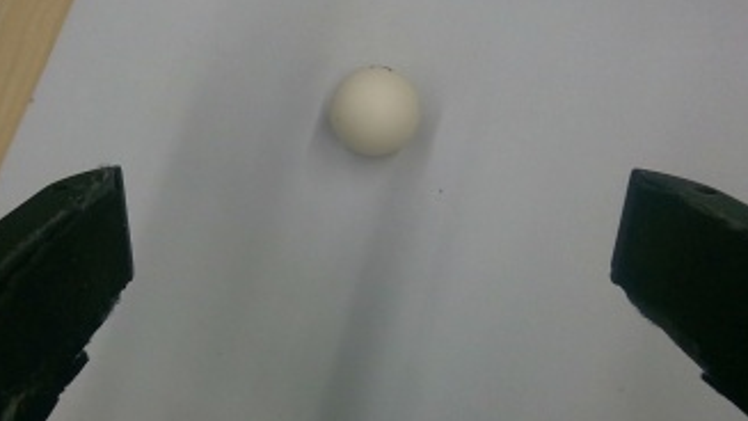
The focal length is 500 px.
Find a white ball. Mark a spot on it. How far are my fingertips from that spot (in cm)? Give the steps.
Where the fingertips would meet: at (369, 184), depth ≈ 11.4 cm
White ball: at (376, 97), depth ≈ 21.2 cm
Forward = object depth − fingertip depth = 21.2 − 11.4 = 9.8 cm
Right of the fingertips ≈ 1.1 cm
Down from the fingertips ≈ -3.0 cm
Straight-line distance = √(forward² + right² + down²) = √(9.8² + 1.1² + (-3.0)²) = 10.3 cm
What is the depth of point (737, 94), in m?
0.216
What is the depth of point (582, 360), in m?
0.203
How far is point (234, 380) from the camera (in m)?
0.231
